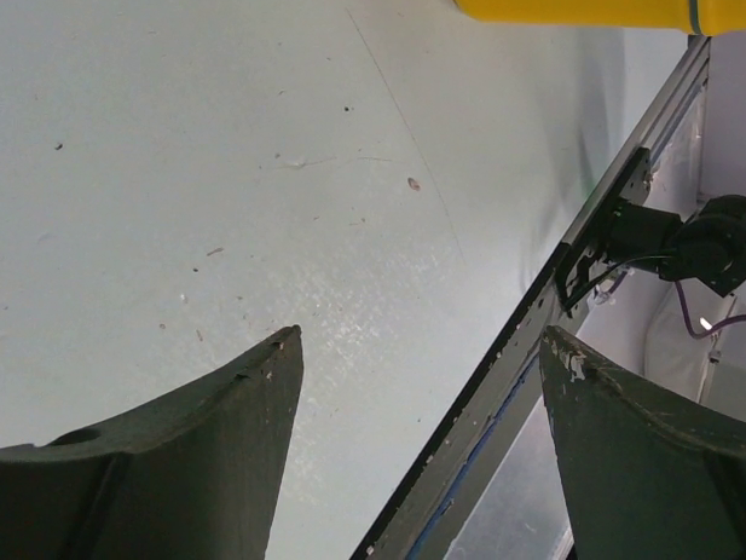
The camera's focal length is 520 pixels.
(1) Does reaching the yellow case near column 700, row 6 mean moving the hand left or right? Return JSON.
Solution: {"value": "right"}
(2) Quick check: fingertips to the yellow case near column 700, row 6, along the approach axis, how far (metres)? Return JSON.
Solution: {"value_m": 0.137}
